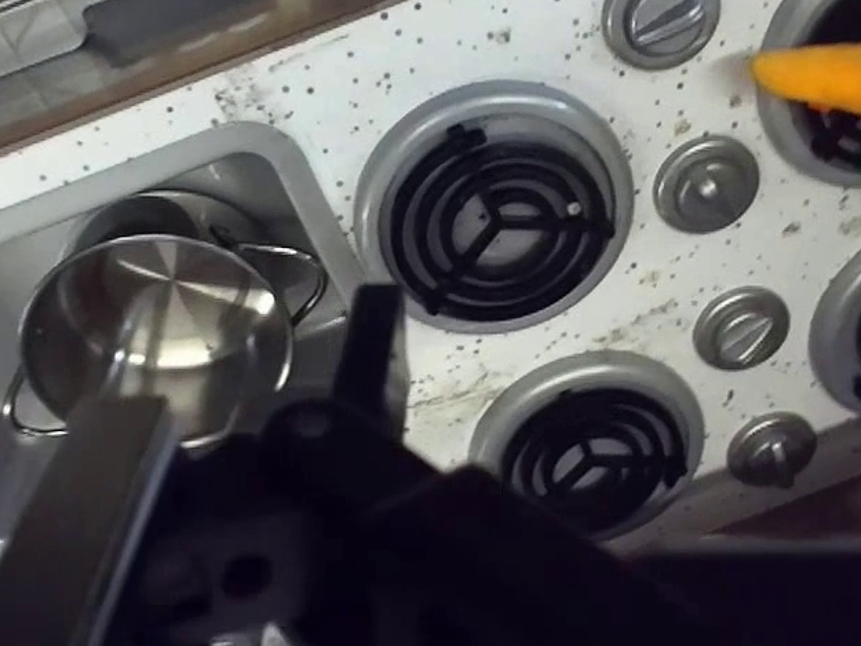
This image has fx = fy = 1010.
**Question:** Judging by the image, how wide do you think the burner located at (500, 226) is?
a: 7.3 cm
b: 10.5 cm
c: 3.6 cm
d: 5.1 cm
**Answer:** b

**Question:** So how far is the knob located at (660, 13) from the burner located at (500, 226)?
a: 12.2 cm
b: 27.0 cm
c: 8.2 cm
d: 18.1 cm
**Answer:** a

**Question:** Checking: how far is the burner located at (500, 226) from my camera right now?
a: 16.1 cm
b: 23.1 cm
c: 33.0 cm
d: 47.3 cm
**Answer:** d

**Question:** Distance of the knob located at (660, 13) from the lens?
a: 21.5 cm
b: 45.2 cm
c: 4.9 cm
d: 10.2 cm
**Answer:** b

